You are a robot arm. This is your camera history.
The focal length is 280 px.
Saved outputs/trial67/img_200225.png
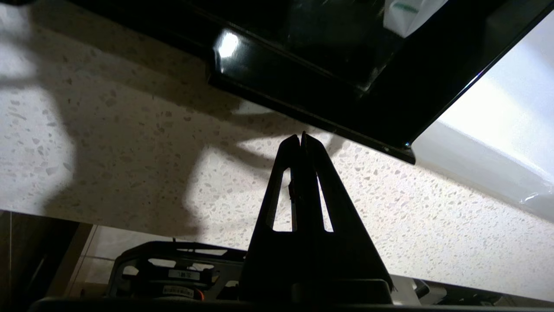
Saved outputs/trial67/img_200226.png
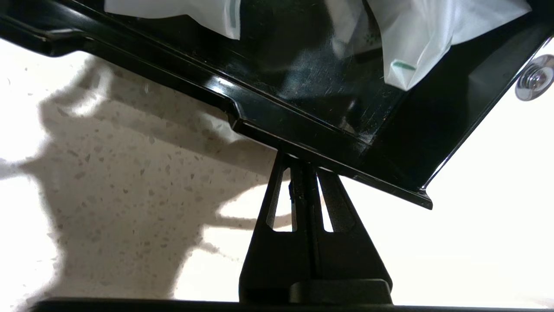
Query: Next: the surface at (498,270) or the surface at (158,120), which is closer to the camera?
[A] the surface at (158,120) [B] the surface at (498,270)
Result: [A]
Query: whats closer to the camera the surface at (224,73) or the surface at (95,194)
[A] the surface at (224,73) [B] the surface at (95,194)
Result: [A]
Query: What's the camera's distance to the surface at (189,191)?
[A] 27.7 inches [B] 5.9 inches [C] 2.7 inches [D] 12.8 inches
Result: [B]
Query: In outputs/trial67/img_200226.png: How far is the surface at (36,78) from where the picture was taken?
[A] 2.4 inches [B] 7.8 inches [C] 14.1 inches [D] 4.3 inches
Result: [D]
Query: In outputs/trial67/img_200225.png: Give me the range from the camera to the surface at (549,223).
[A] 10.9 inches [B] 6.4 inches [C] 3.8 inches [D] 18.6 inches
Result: [A]
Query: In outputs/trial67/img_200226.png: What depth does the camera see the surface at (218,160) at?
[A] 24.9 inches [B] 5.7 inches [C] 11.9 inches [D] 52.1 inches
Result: [B]
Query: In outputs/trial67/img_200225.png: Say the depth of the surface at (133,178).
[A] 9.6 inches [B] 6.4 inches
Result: [B]
